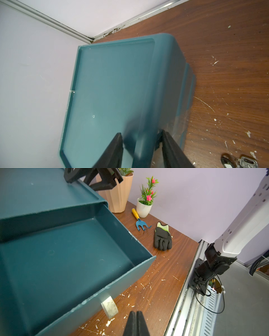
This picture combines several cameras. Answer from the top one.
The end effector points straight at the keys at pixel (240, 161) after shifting 20.9 cm to the right and 13.2 cm down.
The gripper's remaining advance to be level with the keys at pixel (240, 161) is 4.6 cm.
